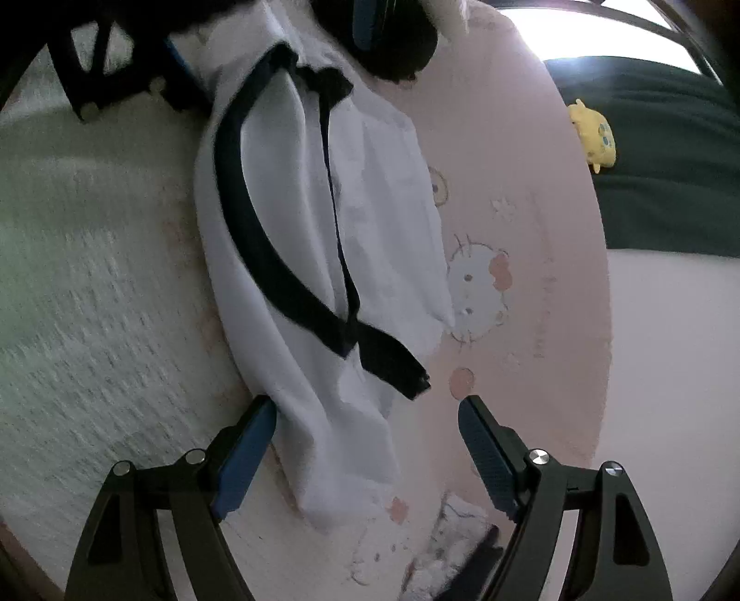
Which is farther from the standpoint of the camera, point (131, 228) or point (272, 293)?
point (272, 293)

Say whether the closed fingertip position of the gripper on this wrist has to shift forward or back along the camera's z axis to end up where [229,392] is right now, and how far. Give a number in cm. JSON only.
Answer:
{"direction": "back", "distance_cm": 3.3}

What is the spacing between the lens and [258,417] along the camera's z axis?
8.9cm

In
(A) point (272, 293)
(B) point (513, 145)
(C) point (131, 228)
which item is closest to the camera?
(C) point (131, 228)

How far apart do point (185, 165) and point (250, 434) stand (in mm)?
101

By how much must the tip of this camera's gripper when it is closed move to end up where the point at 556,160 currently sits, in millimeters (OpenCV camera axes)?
(325, -304, 223)

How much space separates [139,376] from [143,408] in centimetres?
1.0

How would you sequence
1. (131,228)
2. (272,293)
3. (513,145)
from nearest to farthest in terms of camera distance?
(131,228) → (272,293) → (513,145)

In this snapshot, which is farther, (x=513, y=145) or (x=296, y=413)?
(x=513, y=145)

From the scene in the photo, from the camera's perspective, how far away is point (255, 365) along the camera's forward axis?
96 mm

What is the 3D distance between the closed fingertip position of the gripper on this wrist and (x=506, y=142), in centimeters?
43.7

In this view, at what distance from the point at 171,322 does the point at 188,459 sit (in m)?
0.04

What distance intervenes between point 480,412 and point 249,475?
8.3cm

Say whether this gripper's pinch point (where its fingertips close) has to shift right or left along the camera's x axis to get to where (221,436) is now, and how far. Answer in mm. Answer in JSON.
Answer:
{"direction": "left", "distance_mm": 46}

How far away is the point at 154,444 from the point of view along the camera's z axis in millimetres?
63

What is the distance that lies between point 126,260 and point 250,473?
0.254 feet

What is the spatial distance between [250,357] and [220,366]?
1.3cm

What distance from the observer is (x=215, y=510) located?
0.05m

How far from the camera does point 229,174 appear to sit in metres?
0.08

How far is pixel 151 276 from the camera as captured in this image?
70 mm

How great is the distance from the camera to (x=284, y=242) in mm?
102

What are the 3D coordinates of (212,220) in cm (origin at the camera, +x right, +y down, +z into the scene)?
(-5.0, -3.1, 8.0)

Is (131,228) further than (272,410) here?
No

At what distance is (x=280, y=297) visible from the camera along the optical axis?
0.10 meters

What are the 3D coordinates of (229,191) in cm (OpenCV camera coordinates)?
(-4.4, -4.1, 7.8)

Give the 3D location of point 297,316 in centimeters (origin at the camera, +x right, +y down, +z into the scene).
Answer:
(-2.6, 0.0, 10.4)

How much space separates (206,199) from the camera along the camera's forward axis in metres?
0.08
